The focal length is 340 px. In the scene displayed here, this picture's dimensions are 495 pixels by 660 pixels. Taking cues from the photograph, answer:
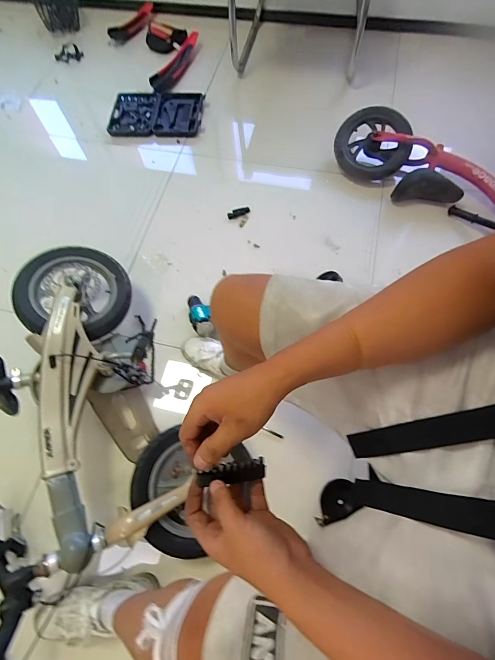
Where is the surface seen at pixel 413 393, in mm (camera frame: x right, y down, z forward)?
(189, 73, 384)

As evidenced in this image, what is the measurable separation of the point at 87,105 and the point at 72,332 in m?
1.35

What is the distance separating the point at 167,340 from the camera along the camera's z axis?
1.06 metres

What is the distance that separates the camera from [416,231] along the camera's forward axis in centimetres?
113.7

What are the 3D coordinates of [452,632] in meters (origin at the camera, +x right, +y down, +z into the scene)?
(0.178, 0.263, 0.292)

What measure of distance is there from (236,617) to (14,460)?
86.0 cm

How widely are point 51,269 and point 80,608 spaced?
0.80 metres

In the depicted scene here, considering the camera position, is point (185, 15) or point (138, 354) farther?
point (185, 15)

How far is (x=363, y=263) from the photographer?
1.12m

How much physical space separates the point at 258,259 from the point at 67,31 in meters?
1.59

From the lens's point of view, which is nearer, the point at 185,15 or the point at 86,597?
the point at 86,597

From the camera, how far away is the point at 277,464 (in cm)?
87.6

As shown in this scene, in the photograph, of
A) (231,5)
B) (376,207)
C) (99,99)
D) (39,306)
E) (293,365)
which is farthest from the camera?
(99,99)

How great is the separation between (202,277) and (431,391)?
85.9cm

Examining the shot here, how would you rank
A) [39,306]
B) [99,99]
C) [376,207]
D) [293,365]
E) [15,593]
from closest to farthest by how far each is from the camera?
1. [293,365]
2. [15,593]
3. [39,306]
4. [376,207]
5. [99,99]

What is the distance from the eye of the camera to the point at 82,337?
0.85 metres

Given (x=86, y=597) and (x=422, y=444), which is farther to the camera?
(x=86, y=597)

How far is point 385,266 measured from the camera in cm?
111.2

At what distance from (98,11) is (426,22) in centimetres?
163.9

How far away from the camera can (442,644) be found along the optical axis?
0.28 m

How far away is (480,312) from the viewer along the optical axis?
32.2 cm

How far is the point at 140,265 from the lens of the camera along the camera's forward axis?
1.12m

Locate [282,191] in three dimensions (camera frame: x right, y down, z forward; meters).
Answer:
(0.132, -0.516, 1.253)
